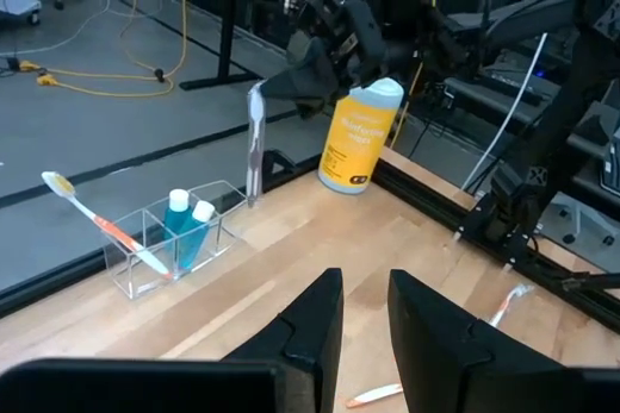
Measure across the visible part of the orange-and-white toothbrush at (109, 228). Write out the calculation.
Physical size ≈ 17.4 cm
Edges: (44, 172), (163, 275)
Size in pixels = √((163 - 44)² + (275 - 172)²) = 157 px
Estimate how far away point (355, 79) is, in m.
0.406
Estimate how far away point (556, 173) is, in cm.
101.3
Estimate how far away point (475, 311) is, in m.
0.610
